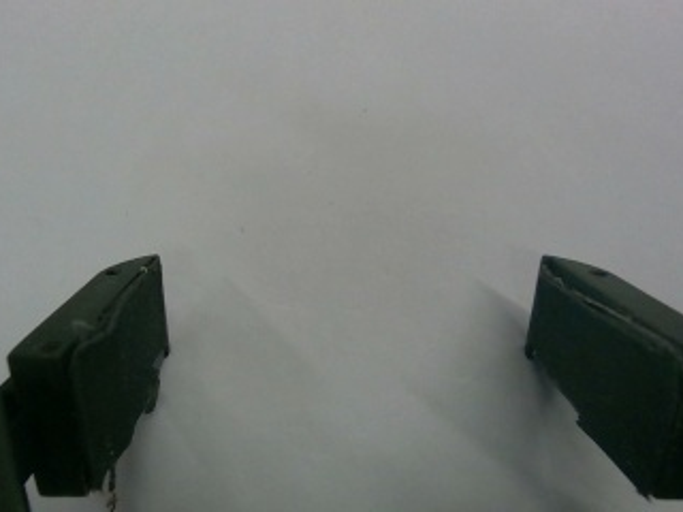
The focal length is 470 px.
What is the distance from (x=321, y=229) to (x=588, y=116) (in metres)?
0.089

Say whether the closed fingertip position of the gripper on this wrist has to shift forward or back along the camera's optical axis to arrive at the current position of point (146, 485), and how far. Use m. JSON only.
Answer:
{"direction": "back", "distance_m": 0.025}

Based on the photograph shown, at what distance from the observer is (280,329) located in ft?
0.344

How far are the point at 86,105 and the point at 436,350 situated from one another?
12.1 cm

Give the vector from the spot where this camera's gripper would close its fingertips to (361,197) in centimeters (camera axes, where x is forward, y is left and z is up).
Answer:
(1.0, -0.4, 2.2)

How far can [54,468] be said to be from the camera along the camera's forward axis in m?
0.060

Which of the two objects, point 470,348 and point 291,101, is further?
point 291,101

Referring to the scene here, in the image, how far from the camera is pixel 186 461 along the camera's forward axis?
0.297 feet

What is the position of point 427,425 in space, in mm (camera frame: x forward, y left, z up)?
(97, -18, -35)

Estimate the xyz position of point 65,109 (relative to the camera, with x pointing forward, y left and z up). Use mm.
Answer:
(132, 82, 43)

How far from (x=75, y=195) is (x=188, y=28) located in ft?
0.235

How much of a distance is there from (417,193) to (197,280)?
61 millimetres

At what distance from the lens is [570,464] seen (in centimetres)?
9.6

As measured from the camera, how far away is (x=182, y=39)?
149 mm

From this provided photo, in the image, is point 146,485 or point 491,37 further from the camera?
point 491,37

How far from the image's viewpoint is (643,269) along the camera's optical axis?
0.119m

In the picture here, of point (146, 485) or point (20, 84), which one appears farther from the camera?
point (20, 84)

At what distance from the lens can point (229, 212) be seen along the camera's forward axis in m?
0.118

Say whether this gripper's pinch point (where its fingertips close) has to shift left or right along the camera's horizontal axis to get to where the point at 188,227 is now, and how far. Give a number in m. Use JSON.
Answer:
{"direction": "left", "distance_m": 0.040}

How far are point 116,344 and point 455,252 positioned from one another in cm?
8.1

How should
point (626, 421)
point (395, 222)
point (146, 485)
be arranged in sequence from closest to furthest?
point (626, 421)
point (146, 485)
point (395, 222)

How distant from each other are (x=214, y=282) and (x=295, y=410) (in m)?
0.035

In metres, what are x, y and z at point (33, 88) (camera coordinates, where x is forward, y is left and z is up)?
(0.135, 0.095, 0.051)

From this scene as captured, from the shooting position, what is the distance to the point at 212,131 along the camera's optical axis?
0.130 metres

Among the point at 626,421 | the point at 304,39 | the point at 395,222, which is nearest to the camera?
the point at 626,421

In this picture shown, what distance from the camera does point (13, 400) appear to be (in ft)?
0.194

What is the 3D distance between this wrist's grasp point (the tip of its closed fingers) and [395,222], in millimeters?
21
